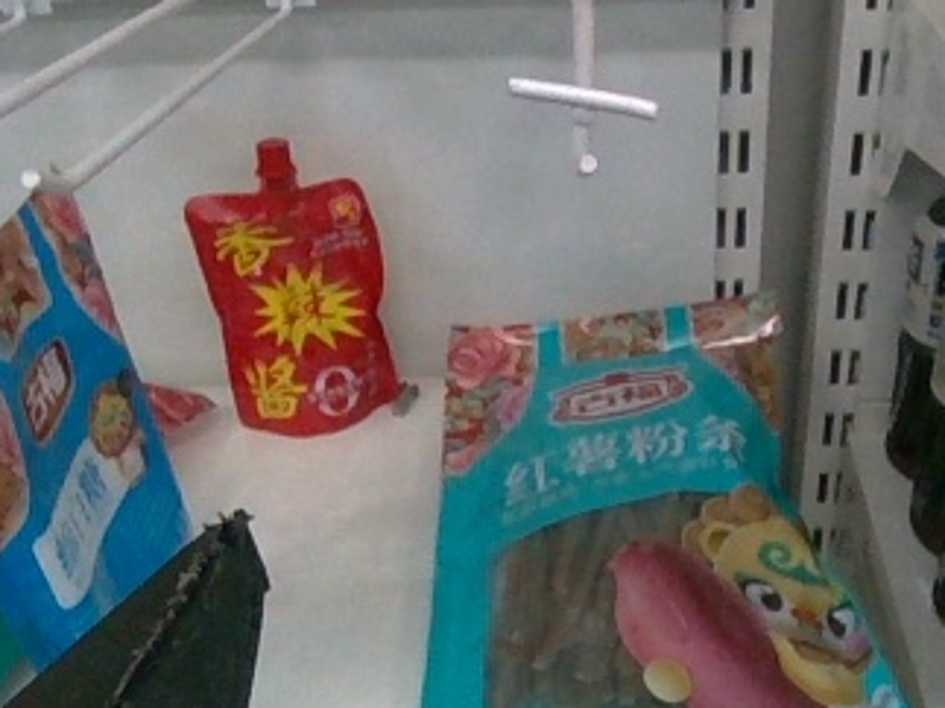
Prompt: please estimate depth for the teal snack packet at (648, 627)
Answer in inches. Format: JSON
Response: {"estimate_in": 19.1}

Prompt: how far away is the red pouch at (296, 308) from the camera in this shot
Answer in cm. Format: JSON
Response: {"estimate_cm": 65.4}

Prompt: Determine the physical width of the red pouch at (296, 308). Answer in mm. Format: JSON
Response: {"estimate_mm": 95}

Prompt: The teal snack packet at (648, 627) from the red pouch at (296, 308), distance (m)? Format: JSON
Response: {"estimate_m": 0.288}

